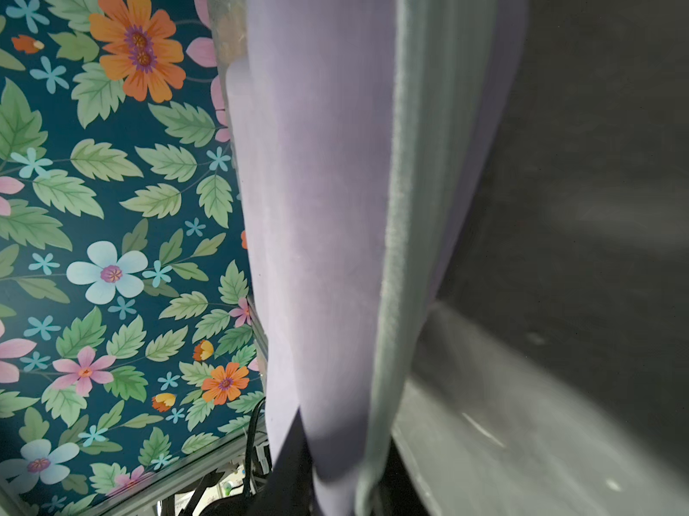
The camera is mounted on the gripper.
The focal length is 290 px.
Input: Could you estimate how far point (70, 308) is from the camera? Use mm.
Output: 371
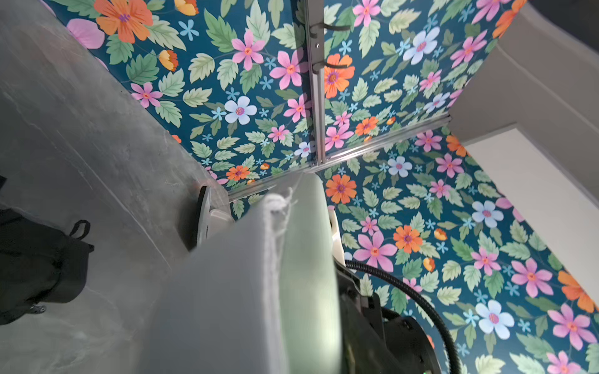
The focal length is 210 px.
Input: Could you estimate how far point (509, 13) is from the camera? Use mm.
Output: 545
